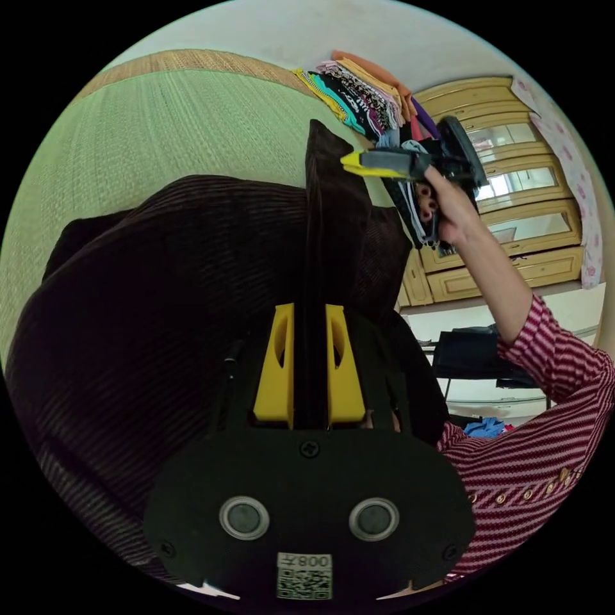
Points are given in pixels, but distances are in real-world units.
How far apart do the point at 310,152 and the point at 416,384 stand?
0.451m

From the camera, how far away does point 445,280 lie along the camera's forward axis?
1219 mm

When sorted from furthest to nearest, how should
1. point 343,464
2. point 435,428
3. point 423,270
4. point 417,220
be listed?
point 423,270, point 417,220, point 435,428, point 343,464

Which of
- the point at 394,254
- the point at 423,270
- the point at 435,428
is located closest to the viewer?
the point at 435,428

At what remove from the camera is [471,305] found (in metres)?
1.141

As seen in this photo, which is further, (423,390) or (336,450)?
(423,390)

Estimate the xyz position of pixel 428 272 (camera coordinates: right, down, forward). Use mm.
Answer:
(978, -339, 1279)

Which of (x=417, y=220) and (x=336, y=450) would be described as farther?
(x=417, y=220)

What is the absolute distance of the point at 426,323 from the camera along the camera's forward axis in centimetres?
151.2

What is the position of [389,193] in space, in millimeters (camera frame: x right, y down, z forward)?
(287, -434, 529)

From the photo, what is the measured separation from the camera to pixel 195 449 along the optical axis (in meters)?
0.043

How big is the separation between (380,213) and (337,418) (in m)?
0.458

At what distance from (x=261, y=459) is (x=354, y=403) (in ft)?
0.135

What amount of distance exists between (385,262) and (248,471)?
0.373 m

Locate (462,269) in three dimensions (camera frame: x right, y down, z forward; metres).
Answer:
(1.167, -0.337, 1.055)

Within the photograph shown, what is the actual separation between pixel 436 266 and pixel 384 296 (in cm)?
129.0

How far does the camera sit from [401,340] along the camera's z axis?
1.039 feet

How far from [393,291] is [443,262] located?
1228mm

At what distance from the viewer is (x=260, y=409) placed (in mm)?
65

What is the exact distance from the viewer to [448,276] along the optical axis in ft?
3.855

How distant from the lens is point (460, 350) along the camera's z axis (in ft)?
2.485

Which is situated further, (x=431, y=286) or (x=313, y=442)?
(x=431, y=286)

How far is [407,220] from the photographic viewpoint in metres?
0.548
